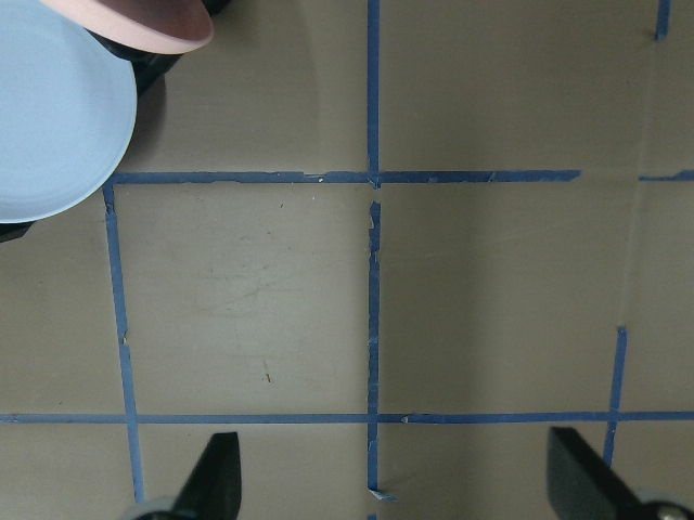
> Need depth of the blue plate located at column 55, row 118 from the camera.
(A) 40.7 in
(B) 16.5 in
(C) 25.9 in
(B)
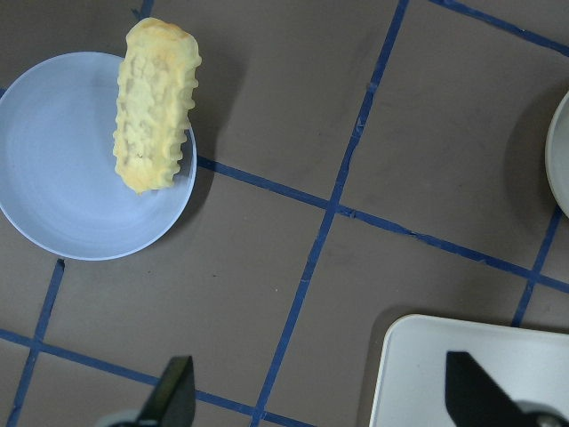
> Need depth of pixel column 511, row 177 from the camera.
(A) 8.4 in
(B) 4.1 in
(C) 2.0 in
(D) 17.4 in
(D)
